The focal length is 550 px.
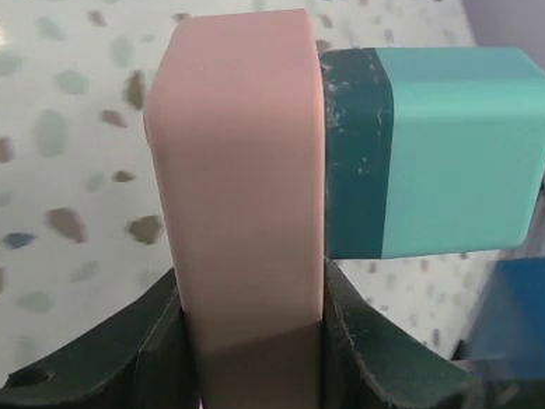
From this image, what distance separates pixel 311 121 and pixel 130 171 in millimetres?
205

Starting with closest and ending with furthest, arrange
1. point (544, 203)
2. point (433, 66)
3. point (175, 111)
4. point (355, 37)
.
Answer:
point (175, 111) < point (433, 66) < point (355, 37) < point (544, 203)

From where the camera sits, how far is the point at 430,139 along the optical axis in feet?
0.324

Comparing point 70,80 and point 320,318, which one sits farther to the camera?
point 70,80

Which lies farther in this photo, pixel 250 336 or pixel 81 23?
pixel 81 23

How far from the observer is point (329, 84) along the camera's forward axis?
9.9 cm

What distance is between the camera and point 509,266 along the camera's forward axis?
0.174m

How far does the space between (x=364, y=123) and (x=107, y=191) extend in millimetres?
188

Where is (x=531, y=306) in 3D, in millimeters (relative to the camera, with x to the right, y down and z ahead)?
(77, 30, 161)

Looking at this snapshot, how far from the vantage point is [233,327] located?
10.4 cm

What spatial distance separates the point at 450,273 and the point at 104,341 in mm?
443

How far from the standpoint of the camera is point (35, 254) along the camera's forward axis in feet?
0.775

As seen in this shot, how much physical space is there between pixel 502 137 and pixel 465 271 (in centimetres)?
44.3

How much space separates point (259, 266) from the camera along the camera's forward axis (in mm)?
95

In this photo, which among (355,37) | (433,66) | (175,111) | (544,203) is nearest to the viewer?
(175,111)

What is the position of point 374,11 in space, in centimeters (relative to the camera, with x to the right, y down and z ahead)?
(8.2, -15.4, 42.6)

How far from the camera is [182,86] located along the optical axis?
81mm

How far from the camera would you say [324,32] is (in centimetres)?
38.0

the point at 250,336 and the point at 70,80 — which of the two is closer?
the point at 250,336

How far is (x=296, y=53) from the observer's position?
0.088m

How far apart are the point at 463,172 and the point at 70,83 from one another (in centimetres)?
20.1

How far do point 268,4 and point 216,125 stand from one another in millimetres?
286

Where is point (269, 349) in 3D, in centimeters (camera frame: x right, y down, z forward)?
(0.0, 2.8, 10.8)
